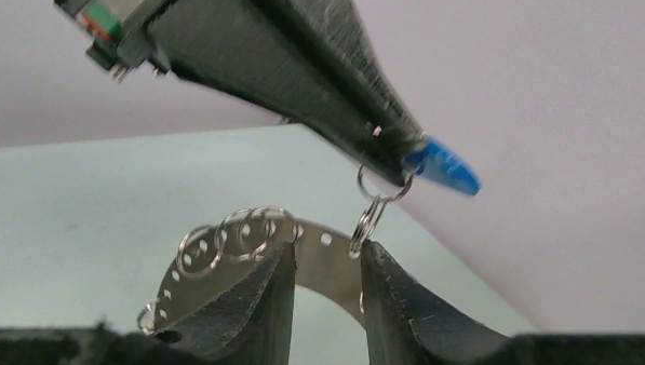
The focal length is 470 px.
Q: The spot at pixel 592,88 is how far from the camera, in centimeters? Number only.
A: 53
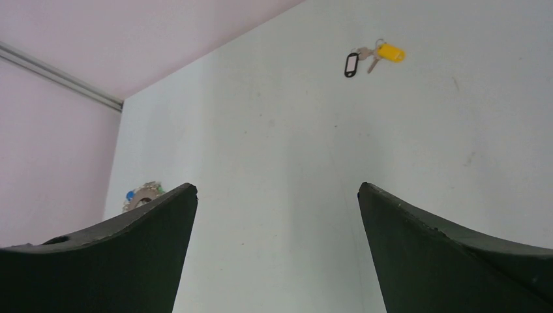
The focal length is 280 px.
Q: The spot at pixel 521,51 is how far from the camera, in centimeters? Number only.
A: 37
